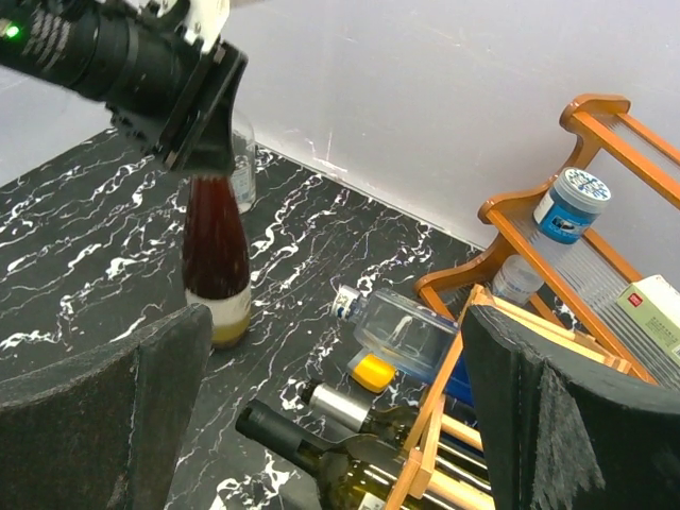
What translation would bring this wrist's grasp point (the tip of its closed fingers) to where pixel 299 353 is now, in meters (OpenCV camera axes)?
(-0.051, 0.107, 0.444)

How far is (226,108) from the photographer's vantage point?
1.144 ft

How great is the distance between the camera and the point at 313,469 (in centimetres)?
35.1

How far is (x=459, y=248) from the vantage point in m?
0.750

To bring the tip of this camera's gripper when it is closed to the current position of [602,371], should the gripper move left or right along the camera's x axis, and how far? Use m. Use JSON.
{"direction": "right", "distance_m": 0.052}

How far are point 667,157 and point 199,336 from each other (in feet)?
1.730

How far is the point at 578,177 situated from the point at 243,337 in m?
0.455

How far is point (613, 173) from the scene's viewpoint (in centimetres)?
60.8

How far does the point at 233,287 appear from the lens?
498mm

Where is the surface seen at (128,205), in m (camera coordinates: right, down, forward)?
(-0.330, -0.077, 0.734)

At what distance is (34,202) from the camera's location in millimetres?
718

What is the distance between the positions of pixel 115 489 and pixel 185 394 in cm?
3.7

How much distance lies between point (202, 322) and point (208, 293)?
362 mm

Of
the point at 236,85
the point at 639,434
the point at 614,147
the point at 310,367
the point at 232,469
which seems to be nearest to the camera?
the point at 639,434

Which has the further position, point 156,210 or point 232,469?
point 156,210

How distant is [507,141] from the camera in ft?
2.135

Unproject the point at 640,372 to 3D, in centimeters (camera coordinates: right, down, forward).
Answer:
(28.1, 11.0, 41.4)

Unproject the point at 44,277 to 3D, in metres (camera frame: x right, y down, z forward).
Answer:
(-0.395, 0.031, 0.630)

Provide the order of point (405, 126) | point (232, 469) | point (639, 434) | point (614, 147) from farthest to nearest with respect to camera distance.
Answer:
1. point (405, 126)
2. point (232, 469)
3. point (614, 147)
4. point (639, 434)

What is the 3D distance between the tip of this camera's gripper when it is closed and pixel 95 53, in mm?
222

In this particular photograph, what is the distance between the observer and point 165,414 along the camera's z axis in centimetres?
11.5

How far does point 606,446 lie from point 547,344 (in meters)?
0.039

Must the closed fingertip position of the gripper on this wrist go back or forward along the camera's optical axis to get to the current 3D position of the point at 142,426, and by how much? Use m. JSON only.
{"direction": "back", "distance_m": 0.046}

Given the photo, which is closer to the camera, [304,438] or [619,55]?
[304,438]

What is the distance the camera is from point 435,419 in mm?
361

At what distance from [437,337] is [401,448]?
110 mm

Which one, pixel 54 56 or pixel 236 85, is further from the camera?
pixel 236 85
